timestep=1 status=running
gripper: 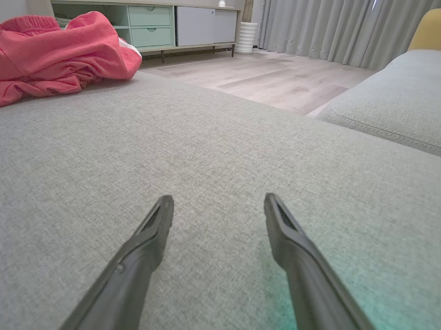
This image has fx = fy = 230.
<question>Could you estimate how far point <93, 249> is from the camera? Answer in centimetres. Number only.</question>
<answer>10</answer>
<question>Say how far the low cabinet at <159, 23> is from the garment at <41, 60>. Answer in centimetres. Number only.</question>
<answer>211</answer>
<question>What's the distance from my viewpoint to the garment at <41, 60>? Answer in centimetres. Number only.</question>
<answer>24</answer>
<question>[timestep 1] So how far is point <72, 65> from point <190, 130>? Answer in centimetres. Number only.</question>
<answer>18</answer>
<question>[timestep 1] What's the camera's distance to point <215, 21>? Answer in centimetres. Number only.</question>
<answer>247</answer>
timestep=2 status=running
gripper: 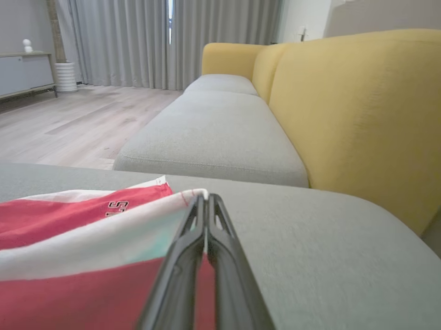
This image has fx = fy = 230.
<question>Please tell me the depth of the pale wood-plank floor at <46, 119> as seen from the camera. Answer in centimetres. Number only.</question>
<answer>190</answer>
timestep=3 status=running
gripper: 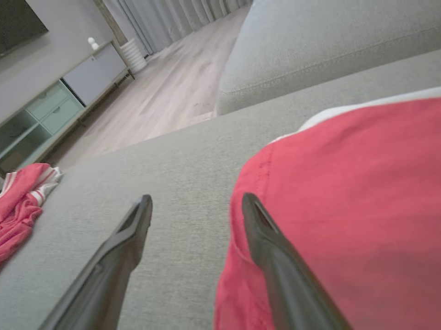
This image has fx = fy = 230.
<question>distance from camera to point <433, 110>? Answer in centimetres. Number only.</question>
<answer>11</answer>
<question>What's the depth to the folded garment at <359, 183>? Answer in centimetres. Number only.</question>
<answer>10</answer>
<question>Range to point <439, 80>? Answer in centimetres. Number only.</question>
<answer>20</answer>
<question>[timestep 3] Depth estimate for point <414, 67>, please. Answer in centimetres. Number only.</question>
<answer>23</answer>
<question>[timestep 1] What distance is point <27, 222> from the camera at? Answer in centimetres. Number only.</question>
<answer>11</answer>
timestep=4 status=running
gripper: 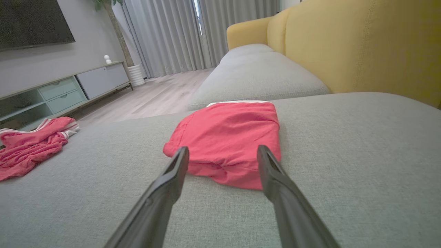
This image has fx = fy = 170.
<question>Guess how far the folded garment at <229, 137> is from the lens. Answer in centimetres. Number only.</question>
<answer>25</answer>
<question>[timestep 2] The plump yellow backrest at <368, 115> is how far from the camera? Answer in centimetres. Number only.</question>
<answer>51</answer>
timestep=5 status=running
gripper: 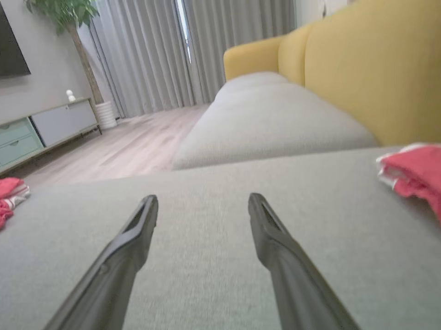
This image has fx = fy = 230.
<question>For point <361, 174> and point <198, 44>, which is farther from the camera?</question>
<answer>point <198, 44></answer>
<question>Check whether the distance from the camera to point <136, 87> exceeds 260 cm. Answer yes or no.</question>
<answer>yes</answer>
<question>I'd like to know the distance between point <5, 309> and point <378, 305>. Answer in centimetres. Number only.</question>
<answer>35</answer>
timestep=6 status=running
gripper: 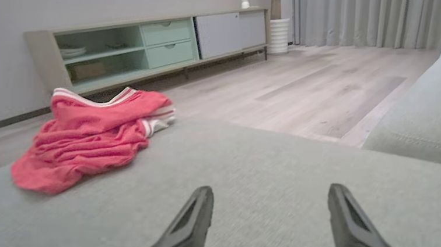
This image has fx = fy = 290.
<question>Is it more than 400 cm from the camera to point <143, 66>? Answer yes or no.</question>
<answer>no</answer>
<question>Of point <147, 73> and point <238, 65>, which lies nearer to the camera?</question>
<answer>point <147, 73></answer>
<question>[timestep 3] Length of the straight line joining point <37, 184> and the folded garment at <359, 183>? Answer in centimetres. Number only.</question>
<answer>49</answer>
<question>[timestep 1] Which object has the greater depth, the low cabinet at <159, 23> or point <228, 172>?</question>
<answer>low cabinet at <159, 23></answer>
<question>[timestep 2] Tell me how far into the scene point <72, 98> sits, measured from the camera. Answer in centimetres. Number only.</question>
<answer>272</answer>
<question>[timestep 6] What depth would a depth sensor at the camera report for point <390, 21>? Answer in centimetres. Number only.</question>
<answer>315</answer>
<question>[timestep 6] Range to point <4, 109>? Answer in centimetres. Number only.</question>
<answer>199</answer>
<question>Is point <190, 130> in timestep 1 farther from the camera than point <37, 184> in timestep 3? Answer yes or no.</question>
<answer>no</answer>
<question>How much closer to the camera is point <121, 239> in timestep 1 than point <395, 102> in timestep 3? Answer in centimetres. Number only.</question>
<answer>2</answer>
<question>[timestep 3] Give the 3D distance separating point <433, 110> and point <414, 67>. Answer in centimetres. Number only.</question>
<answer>16</answer>
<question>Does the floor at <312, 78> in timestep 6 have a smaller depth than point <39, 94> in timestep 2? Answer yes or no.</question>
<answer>yes</answer>
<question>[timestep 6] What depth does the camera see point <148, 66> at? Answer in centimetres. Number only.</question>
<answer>223</answer>
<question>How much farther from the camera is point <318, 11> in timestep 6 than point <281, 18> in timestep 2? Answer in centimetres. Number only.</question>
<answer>61</answer>
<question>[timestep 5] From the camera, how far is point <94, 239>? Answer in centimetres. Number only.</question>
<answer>28</answer>
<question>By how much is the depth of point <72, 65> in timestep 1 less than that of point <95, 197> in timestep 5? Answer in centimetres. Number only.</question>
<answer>14</answer>
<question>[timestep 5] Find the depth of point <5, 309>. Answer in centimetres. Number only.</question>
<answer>20</answer>
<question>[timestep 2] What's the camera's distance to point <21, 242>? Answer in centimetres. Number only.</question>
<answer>21</answer>
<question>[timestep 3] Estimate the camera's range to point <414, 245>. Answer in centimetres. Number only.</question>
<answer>8</answer>
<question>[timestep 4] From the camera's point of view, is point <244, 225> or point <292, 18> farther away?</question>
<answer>point <292, 18></answer>
